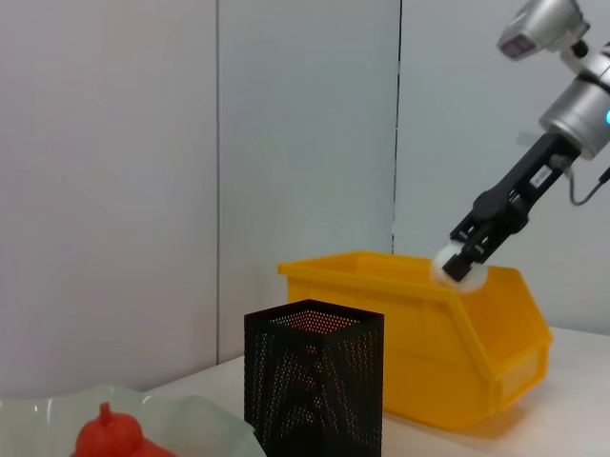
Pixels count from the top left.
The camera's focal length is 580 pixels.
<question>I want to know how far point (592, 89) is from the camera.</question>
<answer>18.8 inches</answer>
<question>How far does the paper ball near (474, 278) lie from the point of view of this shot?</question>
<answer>20.4 inches</answer>
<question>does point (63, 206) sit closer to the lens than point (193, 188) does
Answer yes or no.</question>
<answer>yes</answer>
